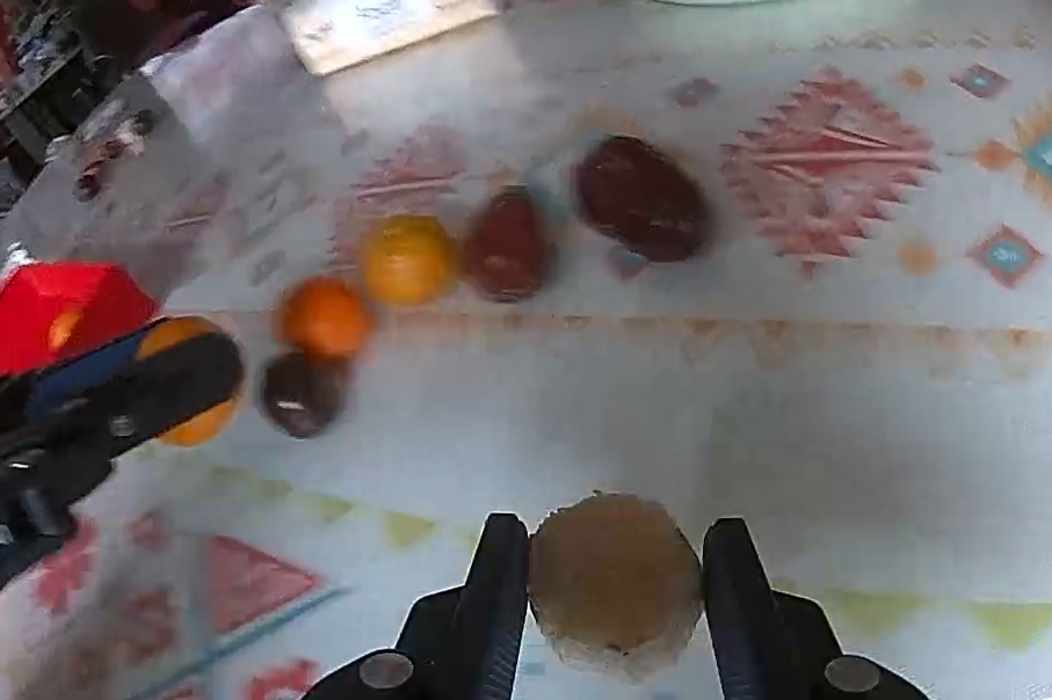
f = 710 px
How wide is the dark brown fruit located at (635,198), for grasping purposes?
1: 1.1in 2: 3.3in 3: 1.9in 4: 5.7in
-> 1
